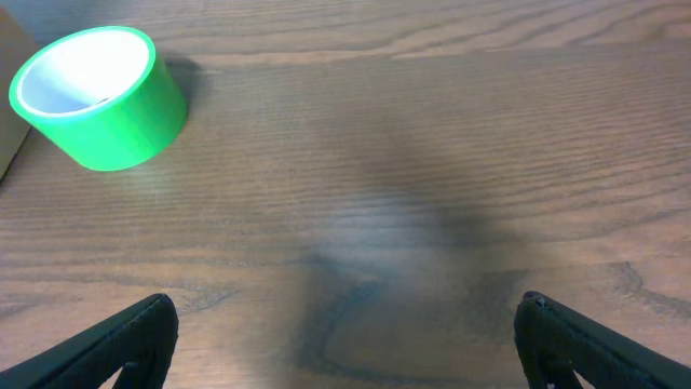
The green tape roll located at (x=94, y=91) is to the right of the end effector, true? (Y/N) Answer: N
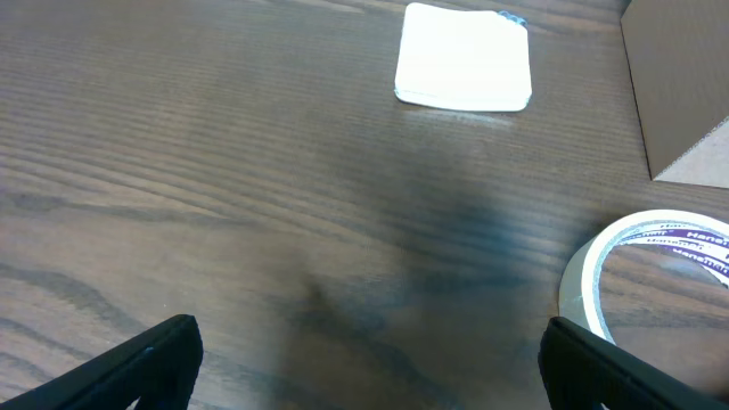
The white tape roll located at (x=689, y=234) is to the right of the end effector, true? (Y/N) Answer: Y
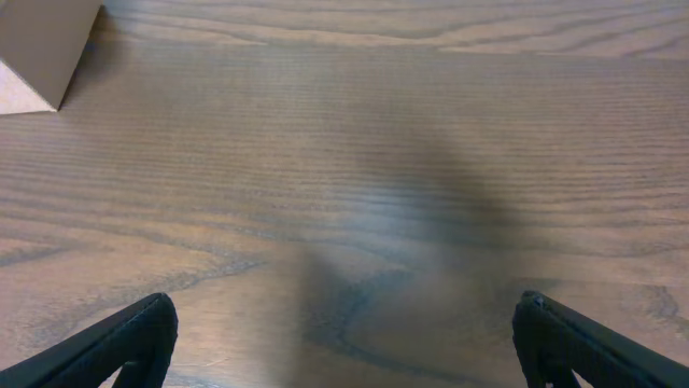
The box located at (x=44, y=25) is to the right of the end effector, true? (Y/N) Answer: N
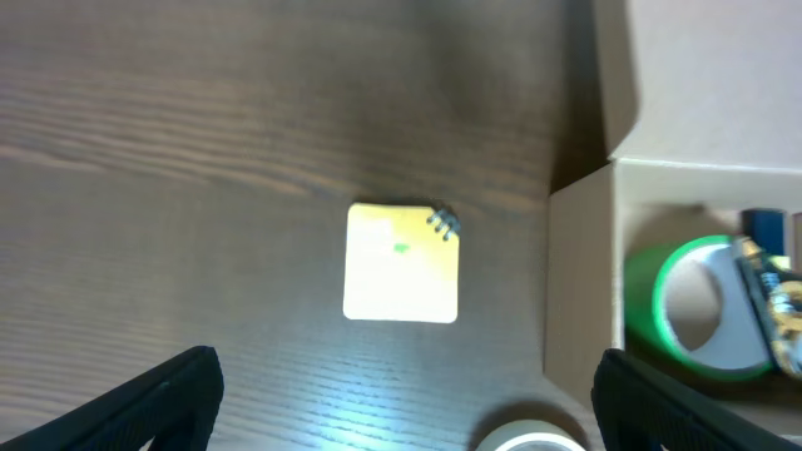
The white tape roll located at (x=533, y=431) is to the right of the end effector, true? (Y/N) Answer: Y
